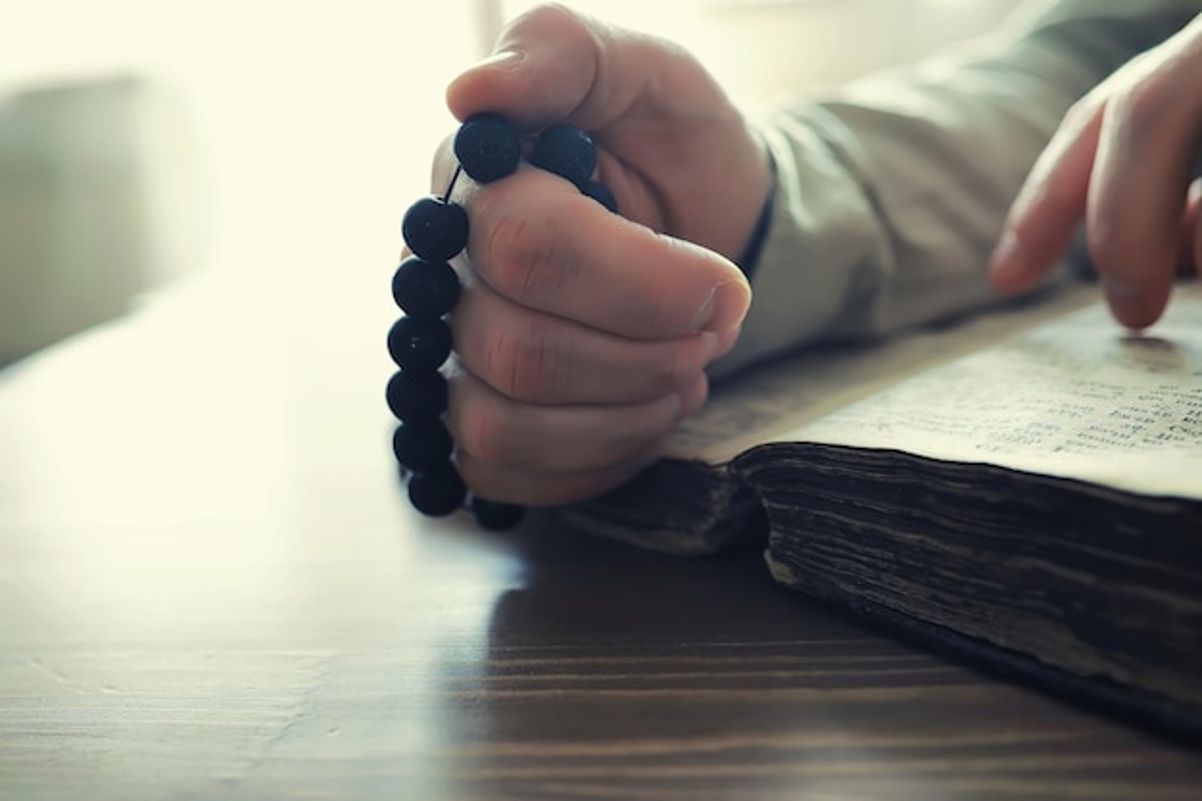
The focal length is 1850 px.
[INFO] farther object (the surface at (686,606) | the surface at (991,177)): the surface at (991,177)
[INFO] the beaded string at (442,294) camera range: 18.4 inches
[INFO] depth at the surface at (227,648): 18.2 inches
